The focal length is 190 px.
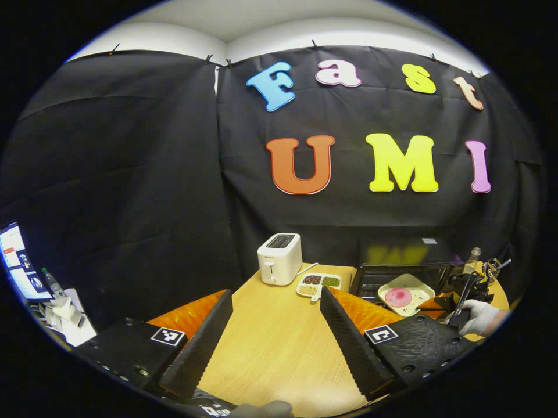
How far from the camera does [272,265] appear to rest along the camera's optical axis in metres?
0.590

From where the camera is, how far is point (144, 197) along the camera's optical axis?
1.901 ft

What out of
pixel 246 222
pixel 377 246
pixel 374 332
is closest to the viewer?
pixel 374 332

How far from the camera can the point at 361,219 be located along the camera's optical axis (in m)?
0.712

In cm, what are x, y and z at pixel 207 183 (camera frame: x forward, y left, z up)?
(79.1, 32.5, 13.4)

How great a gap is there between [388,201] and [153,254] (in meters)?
0.988

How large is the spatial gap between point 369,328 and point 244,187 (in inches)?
32.56

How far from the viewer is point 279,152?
2.618 feet

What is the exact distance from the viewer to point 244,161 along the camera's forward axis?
0.833 metres

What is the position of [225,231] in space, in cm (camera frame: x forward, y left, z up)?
(87.0, 25.8, -12.6)

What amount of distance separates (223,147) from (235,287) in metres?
0.835

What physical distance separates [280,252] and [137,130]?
0.785 m

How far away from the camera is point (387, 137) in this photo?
64.1 centimetres

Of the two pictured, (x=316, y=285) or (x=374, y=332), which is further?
(x=316, y=285)

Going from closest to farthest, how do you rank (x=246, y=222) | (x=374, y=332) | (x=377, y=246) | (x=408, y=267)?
(x=374, y=332) → (x=408, y=267) → (x=377, y=246) → (x=246, y=222)

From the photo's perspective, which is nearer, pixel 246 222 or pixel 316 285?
pixel 316 285

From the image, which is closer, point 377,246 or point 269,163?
point 377,246

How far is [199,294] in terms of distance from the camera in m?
0.748

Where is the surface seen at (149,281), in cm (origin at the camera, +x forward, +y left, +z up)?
(57.3, 53.4, -33.8)

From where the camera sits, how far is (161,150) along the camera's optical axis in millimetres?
619

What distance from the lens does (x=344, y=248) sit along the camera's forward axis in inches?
29.69

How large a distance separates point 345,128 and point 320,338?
858 mm

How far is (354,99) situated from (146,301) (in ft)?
4.446
